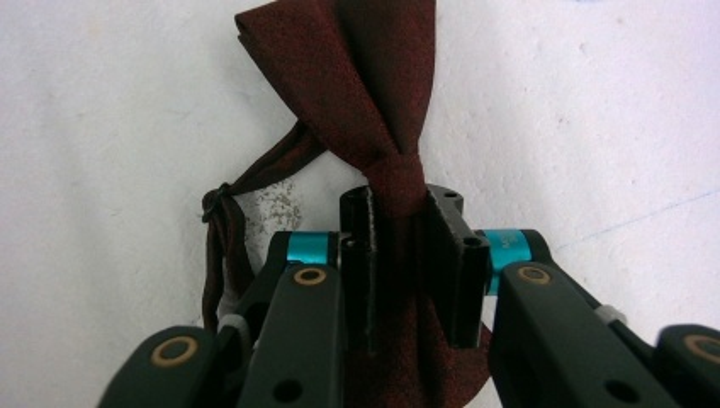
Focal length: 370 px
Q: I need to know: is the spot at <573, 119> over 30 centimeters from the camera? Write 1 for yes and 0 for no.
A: 0
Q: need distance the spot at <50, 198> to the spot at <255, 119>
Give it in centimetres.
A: approx. 6.1 centimeters
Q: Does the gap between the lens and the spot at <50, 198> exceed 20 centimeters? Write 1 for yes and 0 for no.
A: 0
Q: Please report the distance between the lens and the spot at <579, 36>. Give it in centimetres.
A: approx. 11.9 centimeters
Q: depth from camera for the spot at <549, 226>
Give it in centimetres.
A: approx. 11.6 centimeters
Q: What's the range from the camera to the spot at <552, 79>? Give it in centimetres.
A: approx. 11.8 centimeters
